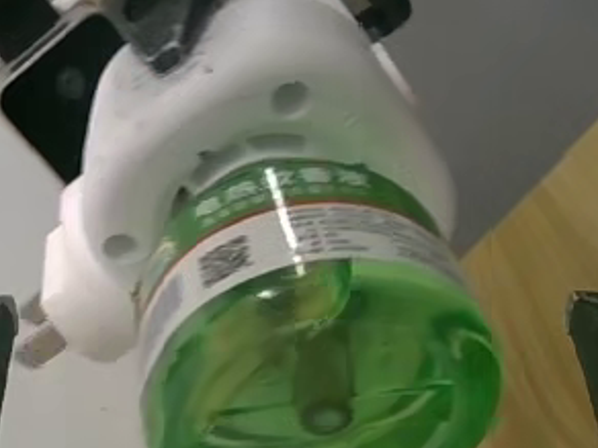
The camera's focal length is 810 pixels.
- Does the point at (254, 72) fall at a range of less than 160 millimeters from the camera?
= Yes.
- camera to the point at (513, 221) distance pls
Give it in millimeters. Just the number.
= 607
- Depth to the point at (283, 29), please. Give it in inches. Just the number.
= 4.7
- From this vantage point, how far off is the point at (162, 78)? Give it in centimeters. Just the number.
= 12.5
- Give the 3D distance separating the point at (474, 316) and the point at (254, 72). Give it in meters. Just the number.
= 0.047
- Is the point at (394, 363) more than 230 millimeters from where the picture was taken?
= No.
